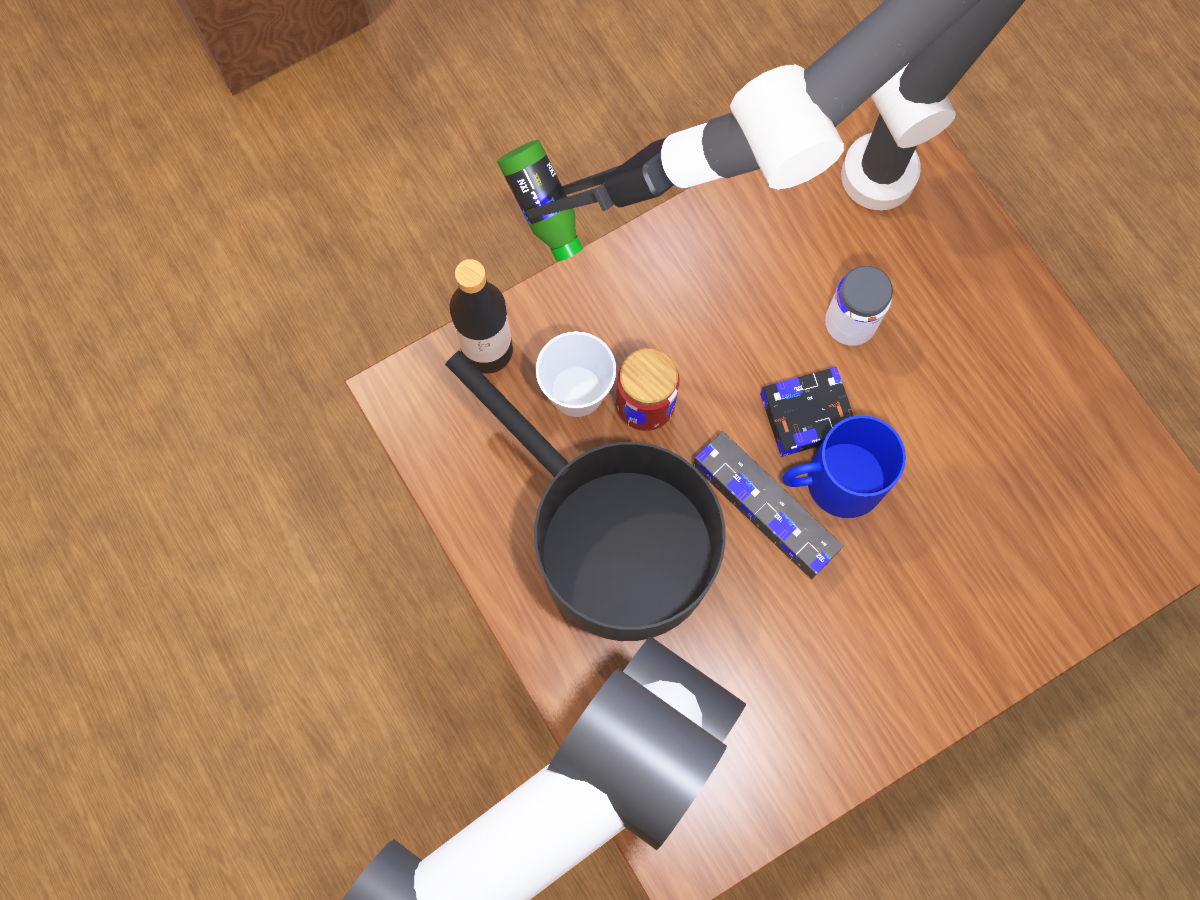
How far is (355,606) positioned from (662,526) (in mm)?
920

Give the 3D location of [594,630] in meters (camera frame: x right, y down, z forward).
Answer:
(-0.006, 0.194, 1.490)

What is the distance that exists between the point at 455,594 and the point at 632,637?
88.4cm

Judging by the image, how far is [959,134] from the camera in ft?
8.39

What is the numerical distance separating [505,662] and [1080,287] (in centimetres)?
121.5

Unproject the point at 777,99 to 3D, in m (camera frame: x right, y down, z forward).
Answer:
(0.142, -0.281, 1.112)

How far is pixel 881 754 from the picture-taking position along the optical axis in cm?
149.9

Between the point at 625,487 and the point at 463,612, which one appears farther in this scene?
the point at 463,612

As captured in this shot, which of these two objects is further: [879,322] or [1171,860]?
[1171,860]

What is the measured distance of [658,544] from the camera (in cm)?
155.5

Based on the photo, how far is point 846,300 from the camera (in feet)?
5.00

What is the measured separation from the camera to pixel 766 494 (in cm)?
153.6

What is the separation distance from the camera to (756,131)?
3.685 feet

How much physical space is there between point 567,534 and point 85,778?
1.14 meters

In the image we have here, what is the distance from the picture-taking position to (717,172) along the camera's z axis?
1182 millimetres

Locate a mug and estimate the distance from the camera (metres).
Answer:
(854, 465), 1.579 metres

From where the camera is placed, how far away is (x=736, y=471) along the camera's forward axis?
5.063 ft
